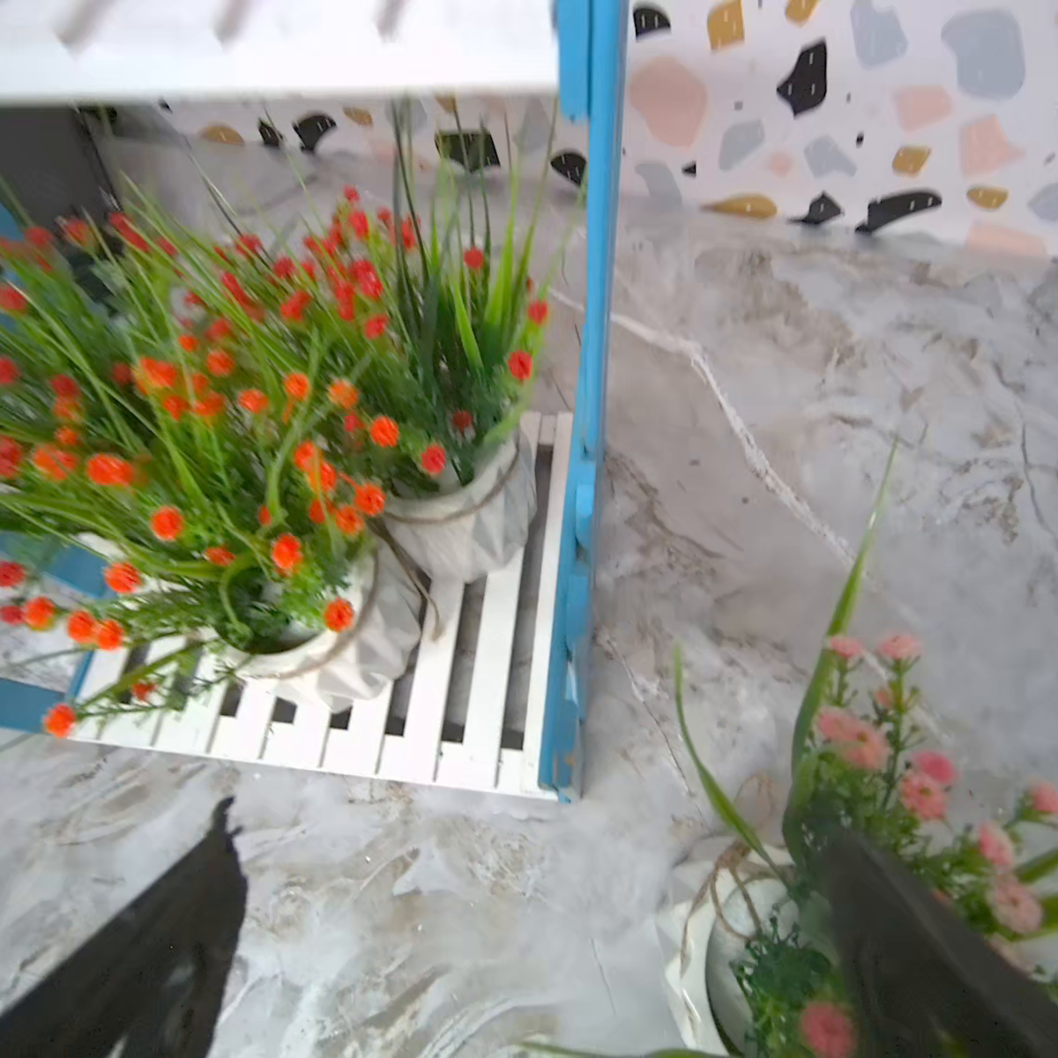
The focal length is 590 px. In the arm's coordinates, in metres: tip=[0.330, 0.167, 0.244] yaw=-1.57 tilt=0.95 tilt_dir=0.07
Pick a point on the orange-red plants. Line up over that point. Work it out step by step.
Orange-red plants: pixel (214, 432)
Spot straight below the gripper: (580, 861)
Error right in the image ≈ -0.119 m
Error up in the image ≈ 0.123 m
Image right, in the arm's axes = (cos(yaw), sin(yaw)) = (cos(-1.57), sin(-1.57)) = (0.001, -1.000)
Image up, in the arm's axes = (-sin(yaw), cos(yaw)) = (1.000, 0.001)
Move = error right * image right + error up * image up = -0.119 * (0.001, -1.000) + 0.123 * (1.000, 0.001) = (0.123, 0.119) m
New position = tip + move = (0.330, 0.167) + (0.123, 0.119) = (0.453, 0.286) m
Distance to move = sqrt(0.123^2 + 0.119^2) = 0.171 m
Lined up before moving (within 0.02 m)? 0.171 >= 0.02, so no
